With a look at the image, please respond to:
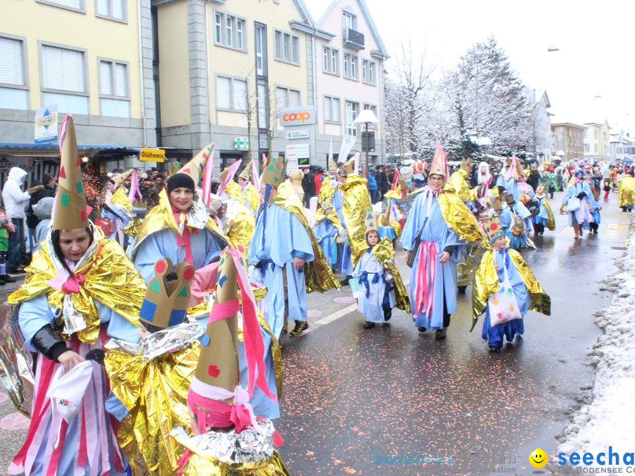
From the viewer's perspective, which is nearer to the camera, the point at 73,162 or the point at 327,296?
the point at 73,162

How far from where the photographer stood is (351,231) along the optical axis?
304 inches

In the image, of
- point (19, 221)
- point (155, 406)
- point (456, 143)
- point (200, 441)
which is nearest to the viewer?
point (200, 441)

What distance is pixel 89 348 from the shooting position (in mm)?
3156

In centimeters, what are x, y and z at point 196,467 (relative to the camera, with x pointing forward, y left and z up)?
(225, 48, -90)

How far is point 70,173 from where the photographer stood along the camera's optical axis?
2887mm

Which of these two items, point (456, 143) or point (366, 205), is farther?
point (456, 143)

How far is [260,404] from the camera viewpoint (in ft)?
8.98

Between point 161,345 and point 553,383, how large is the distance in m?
3.63

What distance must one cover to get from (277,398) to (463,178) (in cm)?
643

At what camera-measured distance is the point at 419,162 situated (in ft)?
59.5

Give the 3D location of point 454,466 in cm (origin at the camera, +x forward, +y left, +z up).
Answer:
(363, -87, -146)

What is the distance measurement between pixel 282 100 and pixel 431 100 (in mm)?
13335

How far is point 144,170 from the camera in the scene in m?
21.4

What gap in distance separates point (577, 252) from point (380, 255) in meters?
7.35

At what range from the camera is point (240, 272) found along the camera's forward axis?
2286 millimetres

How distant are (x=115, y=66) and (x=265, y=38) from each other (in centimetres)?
950

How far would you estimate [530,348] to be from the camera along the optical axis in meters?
5.92

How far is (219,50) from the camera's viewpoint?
991 inches

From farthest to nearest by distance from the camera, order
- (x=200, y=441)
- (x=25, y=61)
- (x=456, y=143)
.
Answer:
1. (x=456, y=143)
2. (x=25, y=61)
3. (x=200, y=441)

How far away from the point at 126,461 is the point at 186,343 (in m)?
0.94

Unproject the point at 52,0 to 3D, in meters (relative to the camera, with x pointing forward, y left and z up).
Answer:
(18.05, 8.30, 7.43)
